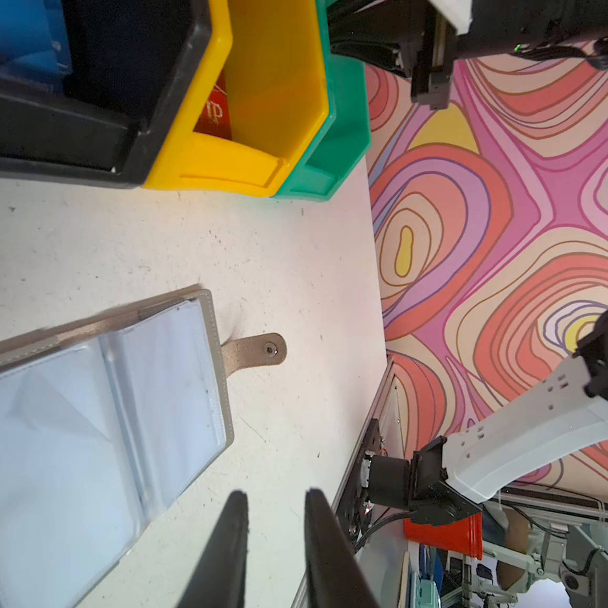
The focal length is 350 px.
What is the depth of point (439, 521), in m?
0.464
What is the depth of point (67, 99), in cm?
11.4
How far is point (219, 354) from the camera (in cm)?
23.8
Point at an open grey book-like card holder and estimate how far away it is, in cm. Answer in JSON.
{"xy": [30, 438], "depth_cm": 13.5}
